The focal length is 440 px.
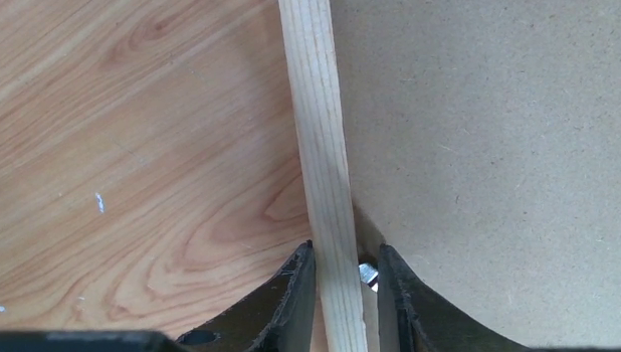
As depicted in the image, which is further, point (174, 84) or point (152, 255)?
point (152, 255)

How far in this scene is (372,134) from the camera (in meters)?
0.139

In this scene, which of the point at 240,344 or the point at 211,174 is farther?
the point at 211,174

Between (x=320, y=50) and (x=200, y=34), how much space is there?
0.127 feet

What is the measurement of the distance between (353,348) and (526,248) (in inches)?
2.82

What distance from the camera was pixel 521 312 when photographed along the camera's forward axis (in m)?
0.156

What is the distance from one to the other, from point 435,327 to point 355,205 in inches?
2.84

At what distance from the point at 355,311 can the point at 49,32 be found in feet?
0.424

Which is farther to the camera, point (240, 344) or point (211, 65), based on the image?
point (211, 65)

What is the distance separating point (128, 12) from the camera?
135mm

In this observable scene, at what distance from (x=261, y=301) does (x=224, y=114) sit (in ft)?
0.232

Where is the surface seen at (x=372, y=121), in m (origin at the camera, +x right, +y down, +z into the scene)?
(0.020, -0.017, 0.137)

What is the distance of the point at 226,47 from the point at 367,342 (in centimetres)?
11.4

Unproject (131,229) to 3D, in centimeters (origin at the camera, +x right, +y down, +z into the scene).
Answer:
(-6.4, 1.9, 16.0)

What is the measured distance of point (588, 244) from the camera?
144 mm

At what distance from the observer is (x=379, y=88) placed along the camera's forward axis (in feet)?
0.440

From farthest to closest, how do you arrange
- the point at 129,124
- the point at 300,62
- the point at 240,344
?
the point at 129,124, the point at 300,62, the point at 240,344

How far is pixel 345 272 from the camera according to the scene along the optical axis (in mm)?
144

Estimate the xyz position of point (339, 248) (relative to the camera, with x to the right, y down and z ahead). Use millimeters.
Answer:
(10, 24, 141)

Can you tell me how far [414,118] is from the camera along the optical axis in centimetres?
13.6

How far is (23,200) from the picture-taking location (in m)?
0.158

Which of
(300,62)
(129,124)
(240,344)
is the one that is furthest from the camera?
(129,124)

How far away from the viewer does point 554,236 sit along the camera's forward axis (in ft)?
0.472
